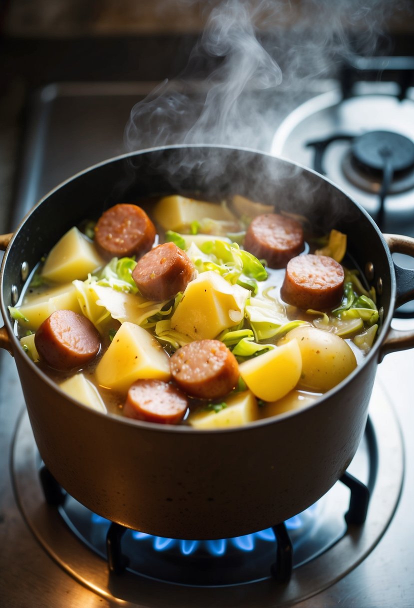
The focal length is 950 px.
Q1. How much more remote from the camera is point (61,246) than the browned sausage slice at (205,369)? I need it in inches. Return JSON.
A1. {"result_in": 3.8}

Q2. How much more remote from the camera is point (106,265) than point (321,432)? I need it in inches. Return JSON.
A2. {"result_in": 5.2}

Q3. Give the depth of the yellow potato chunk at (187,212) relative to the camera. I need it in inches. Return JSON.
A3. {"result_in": 24.0}

